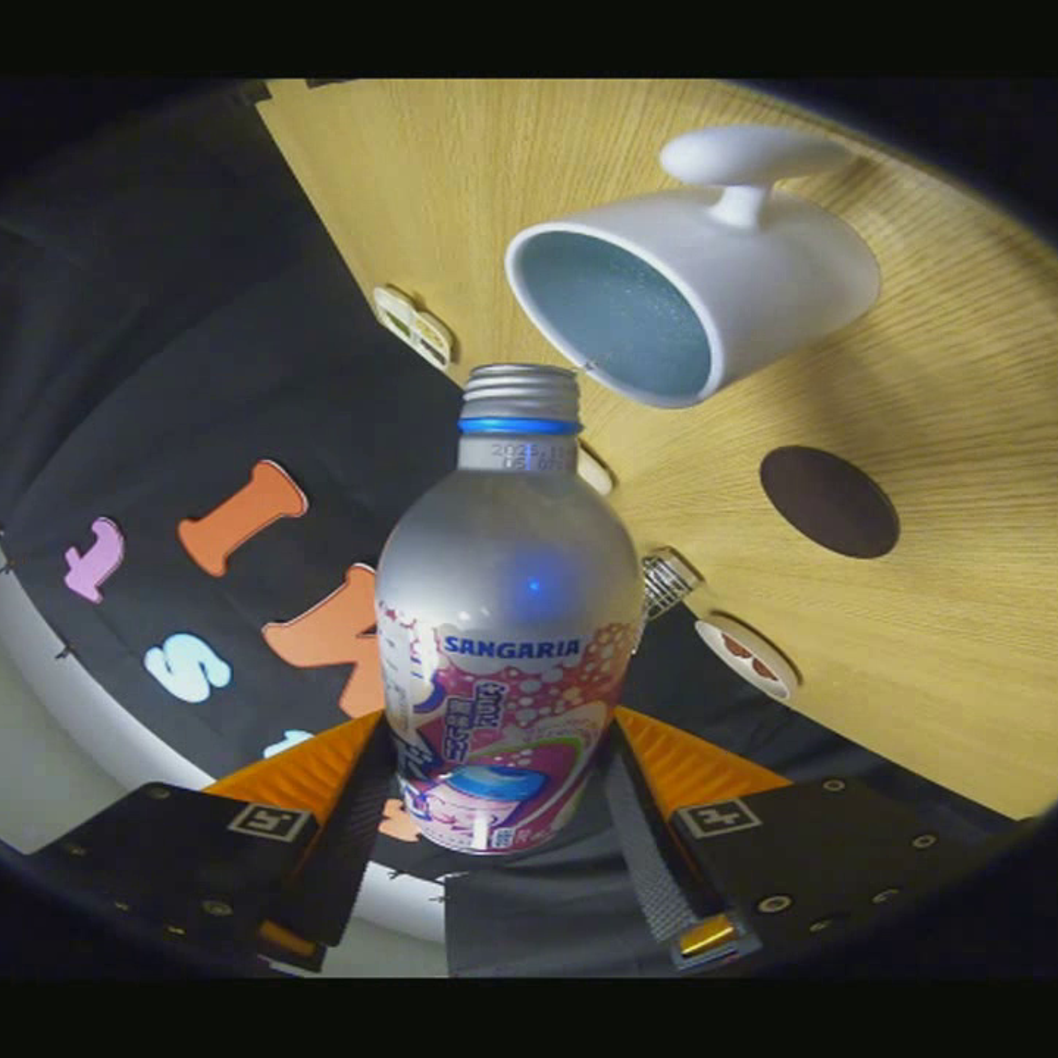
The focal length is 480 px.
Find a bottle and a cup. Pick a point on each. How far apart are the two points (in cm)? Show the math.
Bottle: pixel (510, 632), depth ≈ 9.1 cm
Cup: pixel (706, 287), depth ≈ 7.6 cm
Offset across the image ≈ 8.9 cm
Depth offset = 9.1 - 7.6 = 1.5 cm
Total distance = √(offset across the image² + depth offset²) = √(8.9² + 1.5²) = 9.0 cm
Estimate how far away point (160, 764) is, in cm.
121.8
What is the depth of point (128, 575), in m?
0.843
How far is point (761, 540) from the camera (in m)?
0.286
